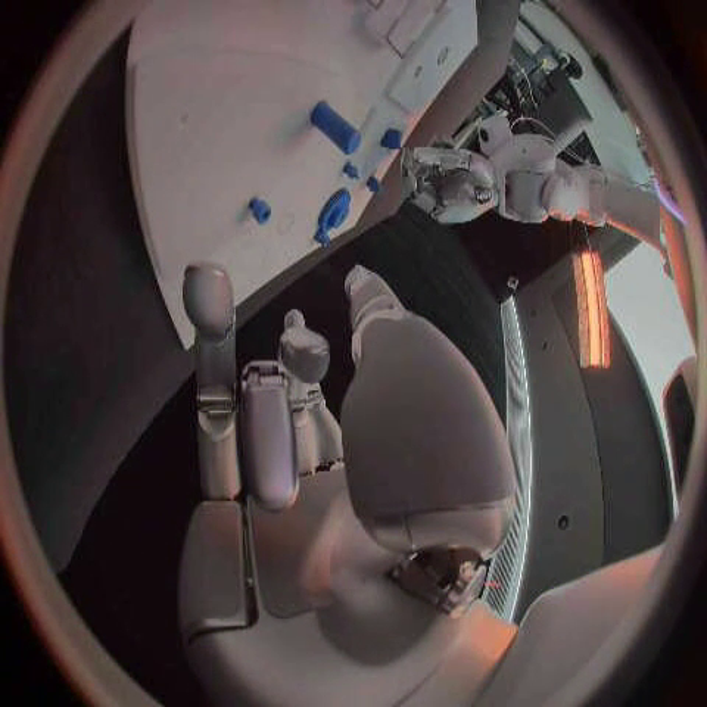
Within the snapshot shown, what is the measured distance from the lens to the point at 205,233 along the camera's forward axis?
10.4 cm

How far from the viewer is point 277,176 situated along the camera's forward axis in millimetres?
126

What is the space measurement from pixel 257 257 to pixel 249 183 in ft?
0.308

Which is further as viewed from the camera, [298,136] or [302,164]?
[302,164]

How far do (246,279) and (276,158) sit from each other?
126 millimetres

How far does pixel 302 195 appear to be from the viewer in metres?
0.181

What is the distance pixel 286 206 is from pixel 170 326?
0.147 meters

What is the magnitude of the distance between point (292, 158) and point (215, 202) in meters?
0.066

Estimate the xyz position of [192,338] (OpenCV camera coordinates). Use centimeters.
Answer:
(-17.5, -1.4, 18.5)

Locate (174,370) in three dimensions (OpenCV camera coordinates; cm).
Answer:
(-21.3, 1.7, 19.1)

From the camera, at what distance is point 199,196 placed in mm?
81

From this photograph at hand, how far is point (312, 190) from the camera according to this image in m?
0.190

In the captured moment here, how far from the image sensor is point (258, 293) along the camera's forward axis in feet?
0.900

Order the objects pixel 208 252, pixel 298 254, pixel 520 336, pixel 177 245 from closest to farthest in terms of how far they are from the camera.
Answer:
pixel 177 245 → pixel 208 252 → pixel 298 254 → pixel 520 336

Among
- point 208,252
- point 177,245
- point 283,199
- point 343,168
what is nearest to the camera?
point 177,245

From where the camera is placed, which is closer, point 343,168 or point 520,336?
point 343,168

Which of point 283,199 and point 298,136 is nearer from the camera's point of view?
point 298,136

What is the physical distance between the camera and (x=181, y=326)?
0.154 m

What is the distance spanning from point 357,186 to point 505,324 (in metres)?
2.680

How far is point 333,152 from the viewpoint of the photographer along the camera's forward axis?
16.1 centimetres

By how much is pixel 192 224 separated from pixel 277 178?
0.238 ft

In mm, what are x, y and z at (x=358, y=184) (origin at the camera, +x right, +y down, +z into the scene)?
(18, -215, 276)

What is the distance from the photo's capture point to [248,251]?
170 mm
